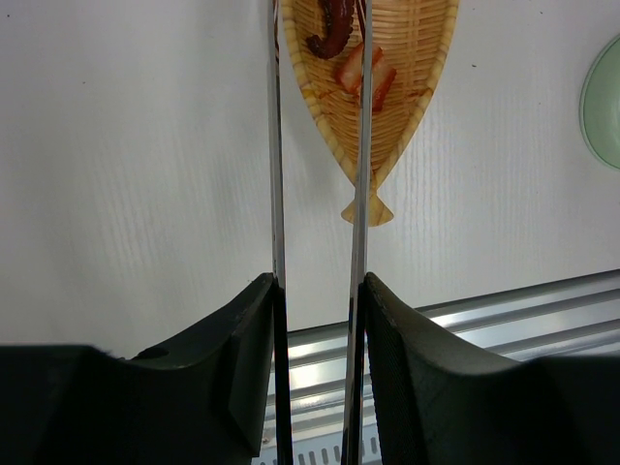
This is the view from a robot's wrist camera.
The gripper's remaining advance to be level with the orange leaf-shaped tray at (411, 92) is 14 cm.
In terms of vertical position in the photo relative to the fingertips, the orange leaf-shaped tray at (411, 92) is further up.
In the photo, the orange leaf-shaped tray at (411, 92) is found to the right of the gripper.
